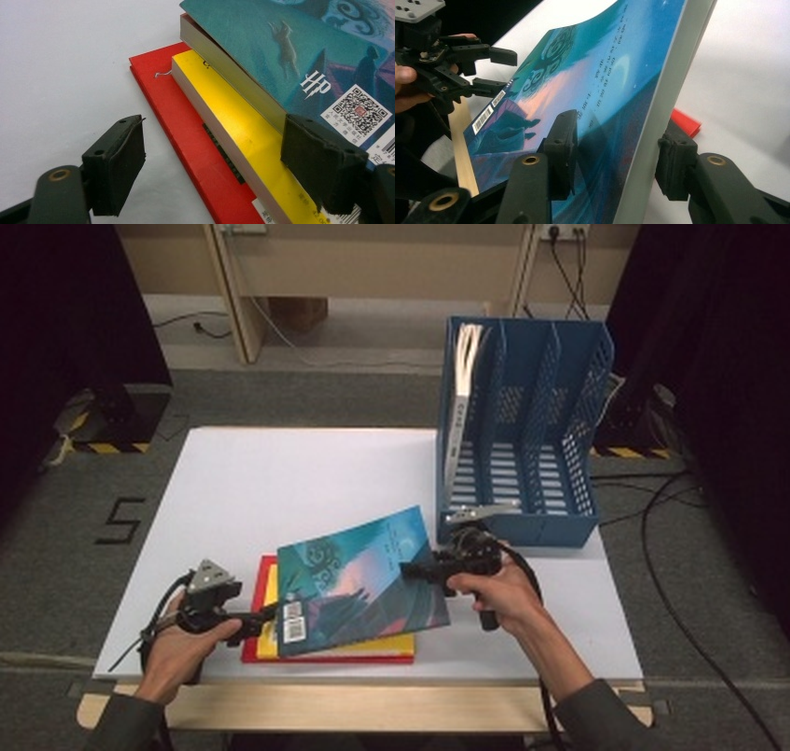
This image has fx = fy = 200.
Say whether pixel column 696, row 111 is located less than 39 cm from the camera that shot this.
Yes.
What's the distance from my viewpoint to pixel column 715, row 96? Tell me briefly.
17.5 cm, roughly.
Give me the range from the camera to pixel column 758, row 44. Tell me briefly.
Depth: 18.4 cm.
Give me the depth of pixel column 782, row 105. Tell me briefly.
15.0 cm from the camera.
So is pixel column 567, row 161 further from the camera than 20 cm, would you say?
No.
